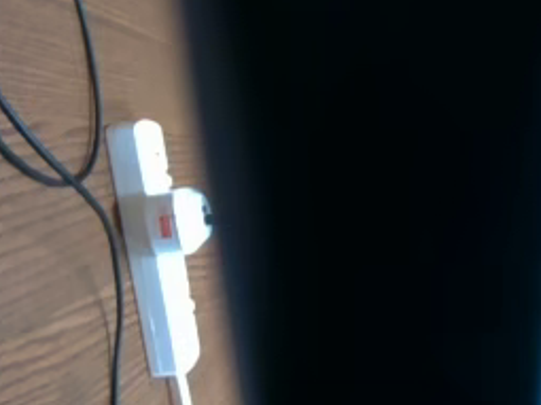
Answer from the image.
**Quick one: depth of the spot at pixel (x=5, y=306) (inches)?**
16.2

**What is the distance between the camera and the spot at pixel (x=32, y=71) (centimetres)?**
47.6

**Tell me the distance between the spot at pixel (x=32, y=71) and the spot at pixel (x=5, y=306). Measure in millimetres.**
154

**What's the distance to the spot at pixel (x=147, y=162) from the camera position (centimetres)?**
56.6

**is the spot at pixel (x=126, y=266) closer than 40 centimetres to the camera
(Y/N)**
N

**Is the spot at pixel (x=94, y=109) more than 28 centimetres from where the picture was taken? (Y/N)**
Y

